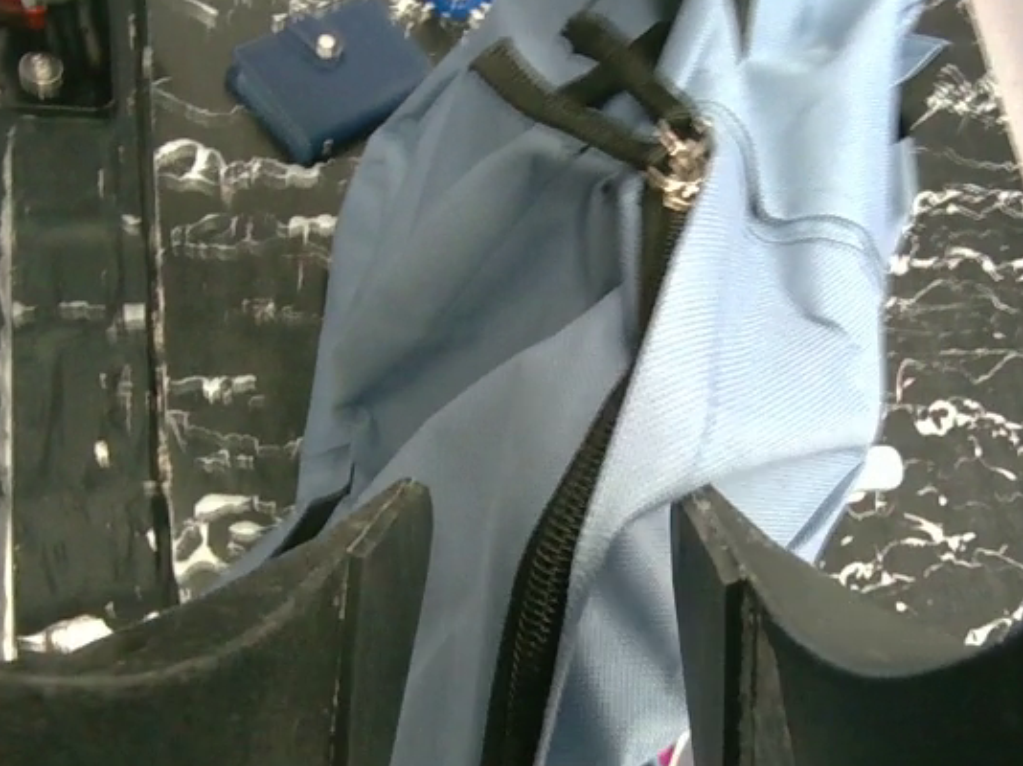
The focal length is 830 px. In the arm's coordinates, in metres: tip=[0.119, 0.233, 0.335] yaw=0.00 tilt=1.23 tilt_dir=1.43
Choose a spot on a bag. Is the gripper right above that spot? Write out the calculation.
Bag: pixel (625, 217)
Going straight down, the gripper lands at: (351, 618)
Error right in the picture ≈ 0.020 m
Error up in the picture ≈ 0.064 m
Picture right, in the arm's axes = (cos(yaw), sin(yaw)) = (cos(0.00), sin(0.00)) = (1.000, 0.000)
Picture up, in the arm's axes = (-sin(yaw), cos(yaw)) = (0.000, 1.000)
Move = error right × picture right + error up × picture up = 0.020 × (1.000, 0.000) + 0.064 × (0.000, 1.000) = (0.020, 0.064) m
Goal = tip + move = (0.119, 0.233) + (0.020, 0.064) = (0.139, 0.297) m
Length of the move = √(0.020² + 0.064²) = 0.067 m
Lined up (within 0.02 m)? 0.067 ≥ 0.02, so no
